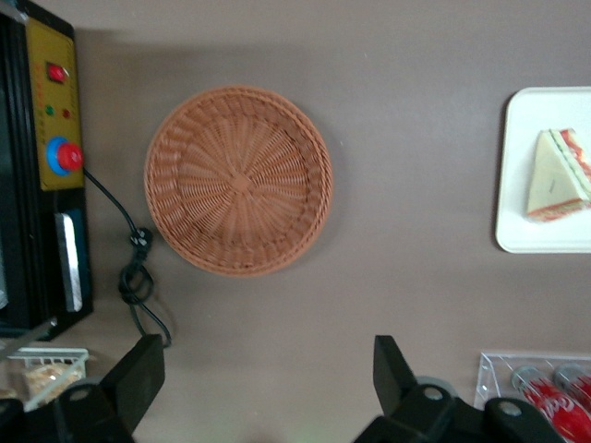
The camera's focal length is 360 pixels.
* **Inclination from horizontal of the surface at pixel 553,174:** 88 deg
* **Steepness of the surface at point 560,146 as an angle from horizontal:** 49 deg
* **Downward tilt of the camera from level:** 80 deg
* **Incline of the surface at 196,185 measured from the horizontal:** 1 deg
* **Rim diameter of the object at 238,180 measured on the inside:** 27 centimetres
